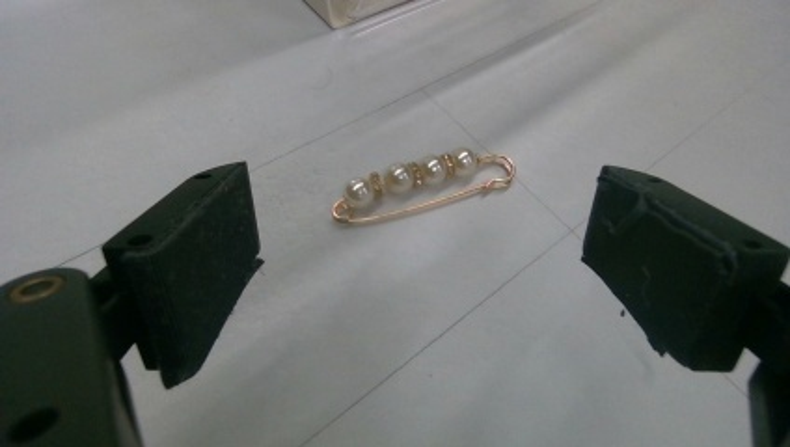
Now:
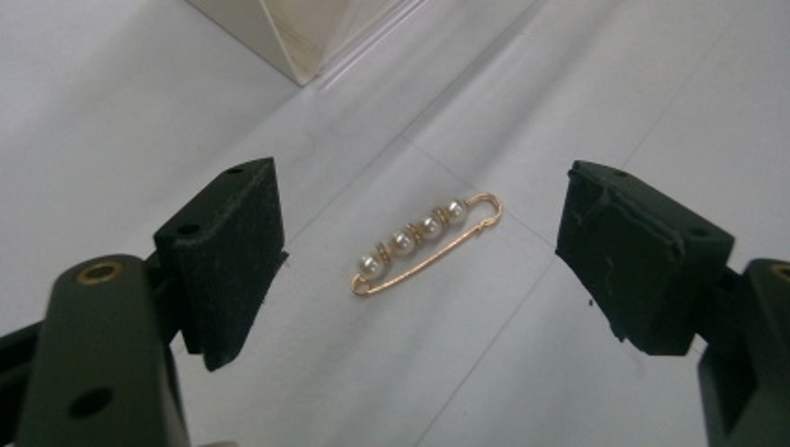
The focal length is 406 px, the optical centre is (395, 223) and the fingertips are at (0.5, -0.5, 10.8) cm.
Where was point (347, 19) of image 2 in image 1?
out of view
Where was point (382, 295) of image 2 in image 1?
[365, 228]
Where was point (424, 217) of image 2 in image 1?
[429, 158]
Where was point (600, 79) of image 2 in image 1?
[638, 85]
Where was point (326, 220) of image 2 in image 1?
[324, 145]
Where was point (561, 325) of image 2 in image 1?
[562, 306]
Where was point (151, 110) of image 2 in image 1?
[175, 17]
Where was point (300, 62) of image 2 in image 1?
[339, 8]
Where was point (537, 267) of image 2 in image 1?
[543, 239]
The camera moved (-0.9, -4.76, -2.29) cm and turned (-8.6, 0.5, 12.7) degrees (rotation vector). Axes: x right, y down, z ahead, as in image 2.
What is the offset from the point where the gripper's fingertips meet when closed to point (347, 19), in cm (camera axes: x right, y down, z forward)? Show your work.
Match in image 1: out of view, so can't triangulate
Depth ≈ 22.0 cm
Right of the camera = (x − centre x) × depth ÷ focal length = (347 − 395) × 22.0 ÷ 406 = -2.6 cm
Down from the camera = (y − centre y) × depth ÷ focal length = (19 − 223) × 22.0 ÷ 406 = -11.1 cm
Offset = (right, down, depth) − fingertips = (-2.6, -11.1, 22.0) − (0.5, -0.5, 10.8) = (-3.1, -10.6, 11.2) cm
If I closed now, would that point be between the fingertips? no
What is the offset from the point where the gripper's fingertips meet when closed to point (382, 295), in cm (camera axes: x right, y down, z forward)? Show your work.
Match in image 1: (365, 228)
Lens distortion: small
With the camera's turn undone = (365, 228) rotated by (8.6, -0.5, -12.7) degrees = (356, 174)
Parallax in y = 174 − 295 = -121 px
Pixels from centre = 174 − 223 = -49 px
Depth = (focal length × move down − pixels from centre × move ahead) ÷ parallax = (406 × (-4.76) − (-49) × (-2.29)) ÷ (-121) = (-1932.56 − 112.21) ÷ (-121) = -2044.77 ÷ (-121) = 16.9 cm
Right of the camera = (x − centre x) × depth ÷ focal length = (382 − 395) × 16.9 ÷ 406 = -0.5 cm
Down from the camera = (y − centre y) × depth ÷ focal length = (295 − 223) × 16.9 ÷ 406 = 3.0 cm
Offset = (right, down, depth) − fingertips = (-0.5, 3.0, 16.9) − (0.5, -0.5, 10.8) = (-1.0, 3.5, 6.1) cm
If I closed now, would that point be between the fingertips? no
